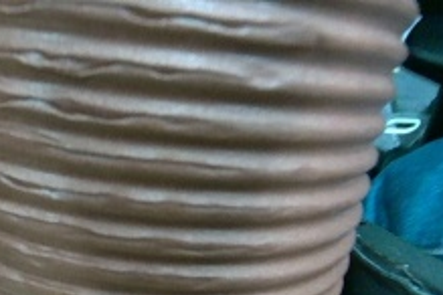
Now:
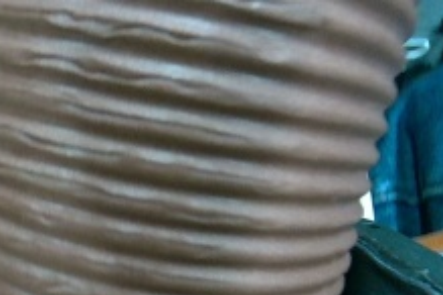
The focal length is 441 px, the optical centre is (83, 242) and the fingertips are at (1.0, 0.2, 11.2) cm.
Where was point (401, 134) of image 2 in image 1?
[378, 205]
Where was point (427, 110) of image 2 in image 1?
[397, 189]
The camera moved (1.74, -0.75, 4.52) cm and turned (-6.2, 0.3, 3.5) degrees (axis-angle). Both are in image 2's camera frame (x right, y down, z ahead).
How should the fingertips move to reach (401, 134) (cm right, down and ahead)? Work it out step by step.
Match in image 1: (378, 205)
Lens distortion: small
Without the rotation = (378, 205) rotated by (6.2, -0.3, -3.5) degrees = (375, 138)
Shift in x = 375 − 401 = -26 px
Pixels from centre = 375 − 83 = 292 px
Depth = (focal length × move right − pixels from centre × move ahead) / shift = (441 × 1.74 − 292 × 4.52) / (-26) = (767.34 − 1319.84) / (-26) = -552.5 / (-26) = 21.2 cm
Right of the camera ≈ 15.5 cm
Down from the camera ≈ -5.3 cm
Offset = (right, down, depth) − fingertips = (15.5, -5.3, 21.2) − (1.0, 0.2, 11.2) = (14.5, -5.5, 10.0) cm
Would the fingertips close on that exact spot? no
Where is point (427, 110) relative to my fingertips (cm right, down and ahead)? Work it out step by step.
Match in image 1: (397, 189)
Lens distortion: small
Without the rotation = (397, 189) rotated by (6.2, -0.3, -3.5) degrees = (395, 121)
Shift in x = 395 − 427 = -32 px
Pixels from centre = 395 − 83 = 312 px
Depth = (focal length × move right − pixels from centre × move ahead) / shift = (441 × 1.74 − 312 × 4.52) / (-32) = (767.34 − 1410.24) / (-32) = -642.9 / (-32) = 20.1 cm
Right of the camera ≈ 15.9 cm
Down from the camera ≈ -6.1 cm
Offset = (right, down, depth) − fingertips = (15.9, -6.1, 20.1) − (1.0, 0.2, 11.2) = (14.9, -6.3, 8.9) cm
Would the fingertips close on that exact spot? no
